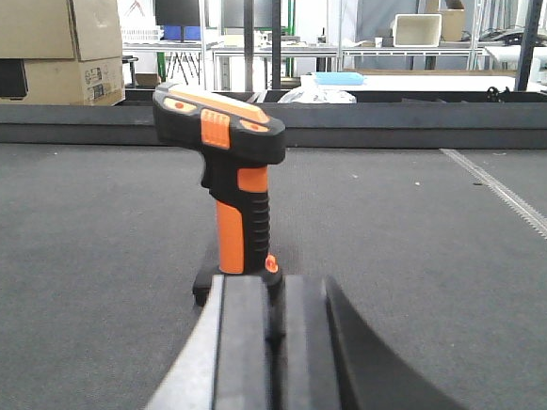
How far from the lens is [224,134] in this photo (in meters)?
0.35

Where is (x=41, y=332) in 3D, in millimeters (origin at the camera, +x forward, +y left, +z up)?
(383, 187, -103)

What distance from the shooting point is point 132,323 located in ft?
1.29

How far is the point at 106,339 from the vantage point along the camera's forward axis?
1.229ft

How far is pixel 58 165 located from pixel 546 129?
903mm

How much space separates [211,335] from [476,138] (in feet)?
3.04

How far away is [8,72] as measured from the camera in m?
0.94

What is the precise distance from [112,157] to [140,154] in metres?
0.05

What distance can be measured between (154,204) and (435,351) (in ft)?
1.36

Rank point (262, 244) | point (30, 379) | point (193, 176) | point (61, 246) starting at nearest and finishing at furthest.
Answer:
point (30, 379), point (262, 244), point (61, 246), point (193, 176)

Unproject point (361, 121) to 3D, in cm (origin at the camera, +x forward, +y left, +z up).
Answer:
(91.1, -17.4, 16.4)

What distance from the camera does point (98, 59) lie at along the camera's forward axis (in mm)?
1036

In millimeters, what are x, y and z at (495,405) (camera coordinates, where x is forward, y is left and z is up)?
(316, -147, -133)

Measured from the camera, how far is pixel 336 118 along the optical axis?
91.1 centimetres

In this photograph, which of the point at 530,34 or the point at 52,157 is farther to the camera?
the point at 530,34

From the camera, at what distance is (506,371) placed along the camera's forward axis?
1.136 ft

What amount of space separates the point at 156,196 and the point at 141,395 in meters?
0.39

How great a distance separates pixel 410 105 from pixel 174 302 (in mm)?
671

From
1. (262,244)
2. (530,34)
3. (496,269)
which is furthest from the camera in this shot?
(530,34)

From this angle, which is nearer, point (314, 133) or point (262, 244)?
point (262, 244)

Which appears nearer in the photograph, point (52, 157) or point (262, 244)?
point (262, 244)

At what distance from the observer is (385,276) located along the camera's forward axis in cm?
46.8

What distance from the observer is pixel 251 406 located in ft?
0.26
